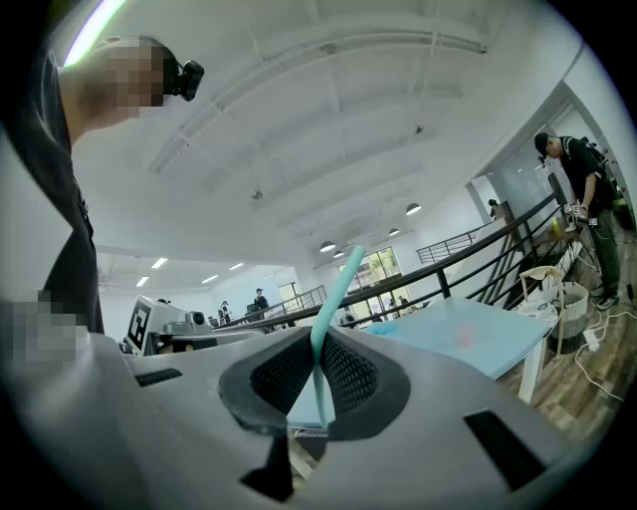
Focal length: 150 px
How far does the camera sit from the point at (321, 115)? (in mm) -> Roughly 2035 millimetres.
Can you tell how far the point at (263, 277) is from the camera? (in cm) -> Roughly 619.4 centimetres from the viewpoint.
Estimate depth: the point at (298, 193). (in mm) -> It's 4007 millimetres away.
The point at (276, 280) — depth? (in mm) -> Approximately 6142 millimetres.
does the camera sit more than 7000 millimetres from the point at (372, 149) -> no
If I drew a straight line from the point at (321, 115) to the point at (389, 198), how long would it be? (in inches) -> That's roughly 173.1 inches.
